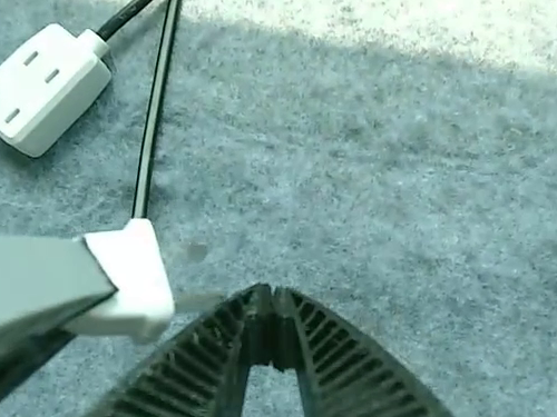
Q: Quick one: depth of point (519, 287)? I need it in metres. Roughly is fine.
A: About 0.19m.
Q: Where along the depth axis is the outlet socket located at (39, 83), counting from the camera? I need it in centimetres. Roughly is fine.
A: Approximately 20cm.
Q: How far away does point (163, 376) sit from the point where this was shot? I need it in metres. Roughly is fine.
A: Depth: 0.09m.
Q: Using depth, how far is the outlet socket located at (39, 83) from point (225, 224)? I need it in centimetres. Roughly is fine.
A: They're about 9cm apart.
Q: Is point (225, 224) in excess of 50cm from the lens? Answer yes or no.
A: no
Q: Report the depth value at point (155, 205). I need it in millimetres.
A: Looks like 209mm.
